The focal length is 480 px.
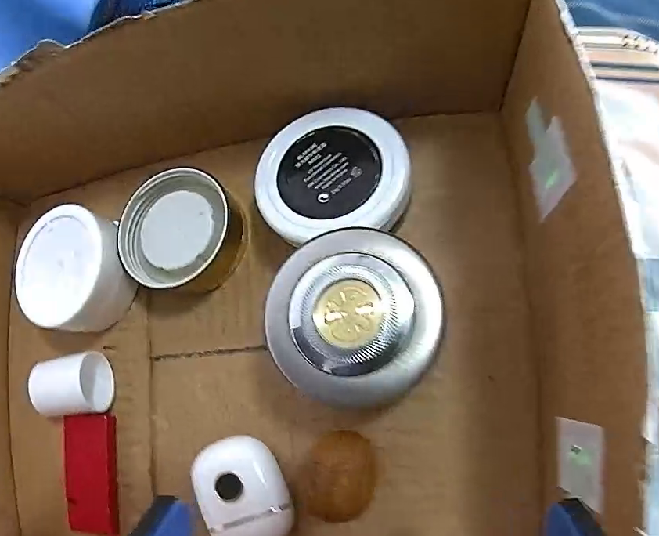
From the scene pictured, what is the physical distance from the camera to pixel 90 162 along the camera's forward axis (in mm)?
267

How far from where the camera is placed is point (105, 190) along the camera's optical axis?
28.2 cm

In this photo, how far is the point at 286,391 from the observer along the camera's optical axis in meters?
0.232

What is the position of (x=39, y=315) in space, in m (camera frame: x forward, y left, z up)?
(0.225, 0.156, -0.017)

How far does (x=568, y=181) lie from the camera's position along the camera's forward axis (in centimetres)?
15.8

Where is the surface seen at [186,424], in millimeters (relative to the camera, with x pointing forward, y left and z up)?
(237, 77, -79)

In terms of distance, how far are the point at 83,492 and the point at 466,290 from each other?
0.235 m

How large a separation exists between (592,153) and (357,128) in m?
0.118

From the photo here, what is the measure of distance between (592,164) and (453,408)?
0.424ft

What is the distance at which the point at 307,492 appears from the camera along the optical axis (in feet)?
0.651

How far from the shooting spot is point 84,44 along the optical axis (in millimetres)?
177

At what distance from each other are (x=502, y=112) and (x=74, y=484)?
0.312 m

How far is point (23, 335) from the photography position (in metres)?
0.272

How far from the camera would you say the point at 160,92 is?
0.219 m

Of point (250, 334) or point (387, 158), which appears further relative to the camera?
point (250, 334)

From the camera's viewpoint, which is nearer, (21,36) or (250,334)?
(250,334)

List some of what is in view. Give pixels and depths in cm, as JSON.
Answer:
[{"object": "brown nut", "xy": [340, 475], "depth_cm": 19.1}, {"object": "gold emblem", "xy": [353, 316], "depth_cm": 17.4}]

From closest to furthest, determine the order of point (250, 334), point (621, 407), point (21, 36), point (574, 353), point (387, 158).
point (621, 407)
point (574, 353)
point (387, 158)
point (250, 334)
point (21, 36)
